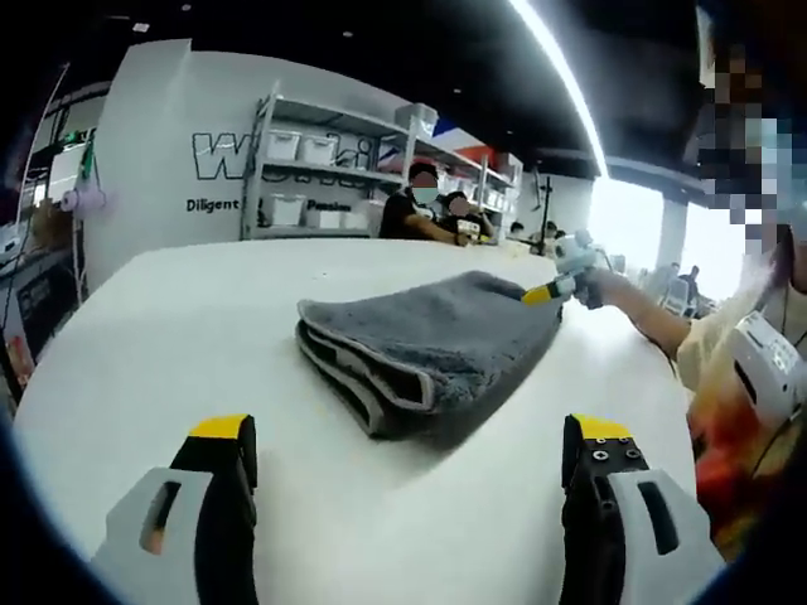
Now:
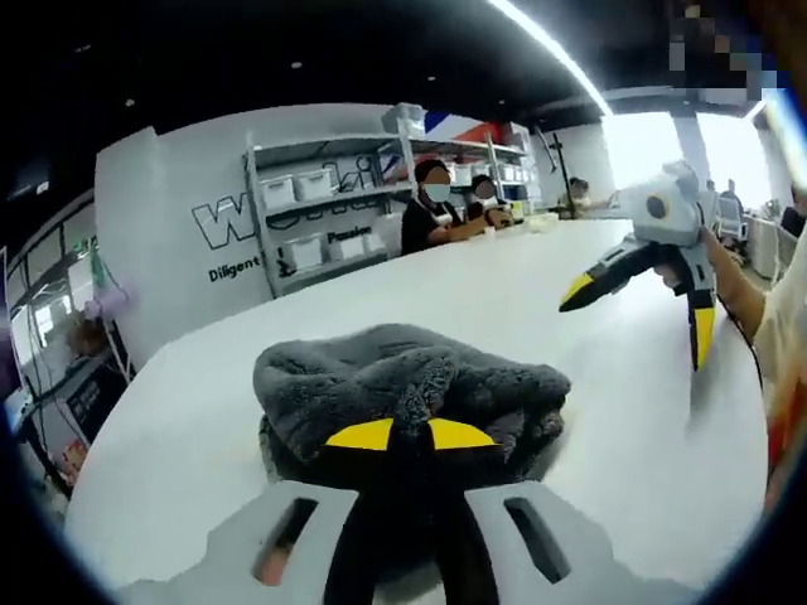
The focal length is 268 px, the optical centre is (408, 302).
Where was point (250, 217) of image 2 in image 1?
[245, 160]
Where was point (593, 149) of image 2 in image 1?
[578, 202]
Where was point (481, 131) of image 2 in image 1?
[479, 152]
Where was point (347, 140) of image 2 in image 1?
[360, 120]
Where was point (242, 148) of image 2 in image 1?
[264, 92]
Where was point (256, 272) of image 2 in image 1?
[232, 215]
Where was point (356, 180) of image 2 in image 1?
[352, 159]
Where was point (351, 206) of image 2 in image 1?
[339, 181]
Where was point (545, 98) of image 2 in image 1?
[551, 143]
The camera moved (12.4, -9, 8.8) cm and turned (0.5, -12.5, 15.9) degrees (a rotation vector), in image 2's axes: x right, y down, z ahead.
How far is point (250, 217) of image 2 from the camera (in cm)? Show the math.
Same point in image 1: (245, 160)
Lens distortion: too large to triangulate
Depth by eye ≈ 216.3 cm
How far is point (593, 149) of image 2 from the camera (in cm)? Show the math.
Same point in image 1: (578, 202)
Lens distortion: too large to triangulate
Depth by eye ≈ 377.4 cm
